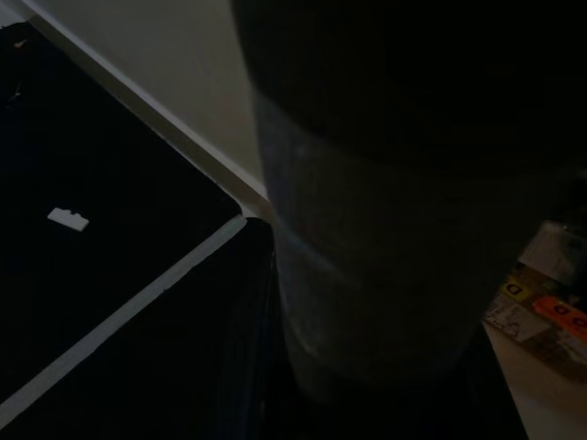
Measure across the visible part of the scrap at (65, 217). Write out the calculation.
Real span: about 7.9 cm
Opposite edges: (51, 211), (87, 226)
Apparent span = sqrt((87 - 51)^2 + (226 - 211)^2) = 39 px
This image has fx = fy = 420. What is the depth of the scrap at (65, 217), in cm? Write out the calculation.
Distance from the camera = focal length * real span / apparent span = 420 * 7.9 / 39 = 85.1 cm
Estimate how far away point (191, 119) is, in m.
0.803
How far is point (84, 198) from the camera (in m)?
0.832
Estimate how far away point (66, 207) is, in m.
0.818
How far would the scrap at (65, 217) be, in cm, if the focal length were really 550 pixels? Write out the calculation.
Distance from the camera = focal length * real span / apparent span = 550 * 7.9 / 39 = 111.4 cm
